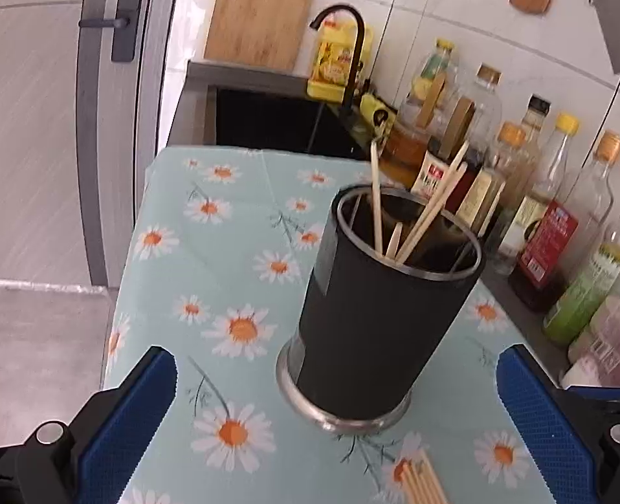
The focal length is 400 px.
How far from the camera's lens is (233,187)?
55.9 cm

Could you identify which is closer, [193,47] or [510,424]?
[510,424]

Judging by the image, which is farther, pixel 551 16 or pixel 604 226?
pixel 551 16

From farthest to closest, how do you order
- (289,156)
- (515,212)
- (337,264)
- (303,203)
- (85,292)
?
(85,292) > (289,156) > (303,203) > (515,212) > (337,264)

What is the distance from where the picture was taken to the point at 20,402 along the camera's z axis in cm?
97.9

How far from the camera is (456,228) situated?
27.2 centimetres

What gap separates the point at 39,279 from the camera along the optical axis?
4.323ft

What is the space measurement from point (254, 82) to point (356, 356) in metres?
0.935

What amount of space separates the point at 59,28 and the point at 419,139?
100.7 centimetres

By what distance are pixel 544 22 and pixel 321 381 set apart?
621 millimetres

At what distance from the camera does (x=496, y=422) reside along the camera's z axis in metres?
0.322

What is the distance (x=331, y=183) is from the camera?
0.640 m

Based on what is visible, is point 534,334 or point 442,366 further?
point 534,334

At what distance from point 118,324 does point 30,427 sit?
1031 millimetres

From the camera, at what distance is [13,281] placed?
50.73 inches

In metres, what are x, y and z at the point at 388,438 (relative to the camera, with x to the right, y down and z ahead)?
(0.061, 0.152, 0.296)

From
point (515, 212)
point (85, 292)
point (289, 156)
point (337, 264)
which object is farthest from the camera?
point (85, 292)

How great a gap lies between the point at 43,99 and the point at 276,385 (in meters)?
1.132

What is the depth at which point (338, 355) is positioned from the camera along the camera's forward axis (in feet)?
0.850

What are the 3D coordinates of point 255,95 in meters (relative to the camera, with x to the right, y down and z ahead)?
(-0.148, -0.412, 0.997)

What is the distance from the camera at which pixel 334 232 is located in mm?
234

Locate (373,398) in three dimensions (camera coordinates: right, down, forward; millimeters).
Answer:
(45, 108, 277)

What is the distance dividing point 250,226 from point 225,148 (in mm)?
229
